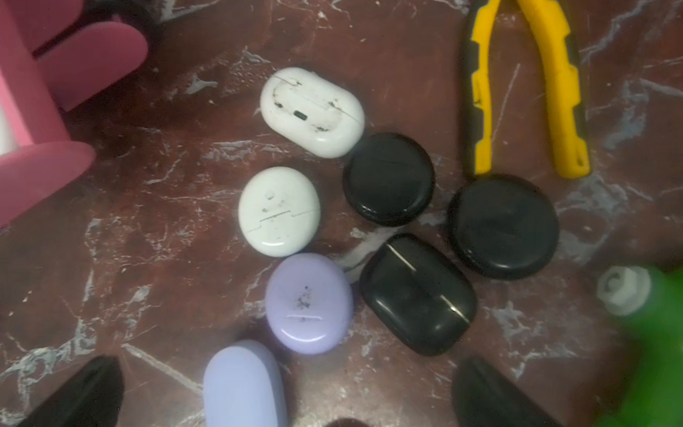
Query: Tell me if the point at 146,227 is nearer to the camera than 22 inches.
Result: Yes
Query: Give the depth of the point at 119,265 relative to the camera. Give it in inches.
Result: 9.1 inches
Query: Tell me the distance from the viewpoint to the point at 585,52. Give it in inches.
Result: 8.3 inches
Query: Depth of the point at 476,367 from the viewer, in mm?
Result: 97 millimeters
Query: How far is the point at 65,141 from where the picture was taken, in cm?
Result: 11.4 centimeters
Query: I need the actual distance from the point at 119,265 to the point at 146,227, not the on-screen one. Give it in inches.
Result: 1.2 inches
